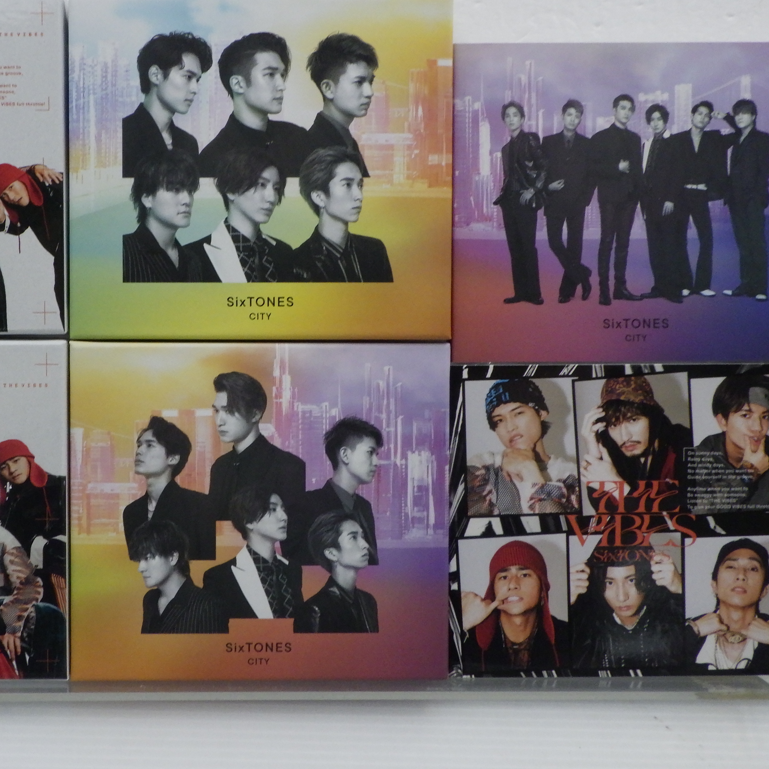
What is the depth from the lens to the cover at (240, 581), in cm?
42.1
